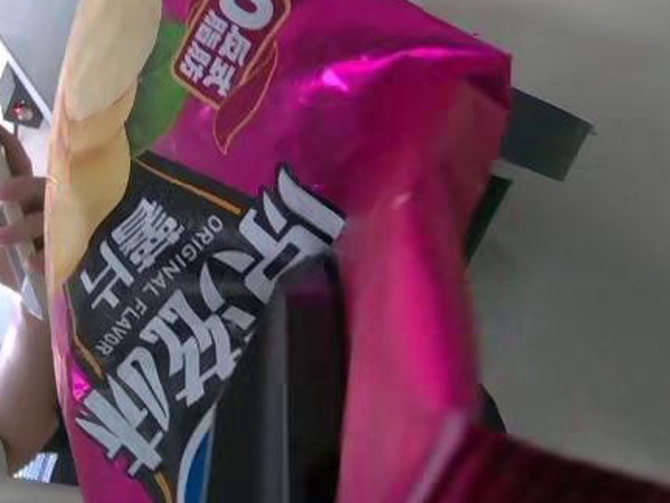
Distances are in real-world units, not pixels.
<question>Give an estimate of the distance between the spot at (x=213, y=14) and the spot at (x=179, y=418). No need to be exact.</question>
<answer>8 cm</answer>
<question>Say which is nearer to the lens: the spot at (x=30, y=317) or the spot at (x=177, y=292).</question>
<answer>the spot at (x=177, y=292)</answer>
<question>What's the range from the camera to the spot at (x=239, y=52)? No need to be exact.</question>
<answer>11 cm</answer>
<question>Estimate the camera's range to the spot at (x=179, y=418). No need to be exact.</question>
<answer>11 cm</answer>
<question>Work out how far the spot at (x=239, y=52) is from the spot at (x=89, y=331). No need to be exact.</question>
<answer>6 cm</answer>
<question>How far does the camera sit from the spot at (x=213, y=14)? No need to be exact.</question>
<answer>11 cm</answer>
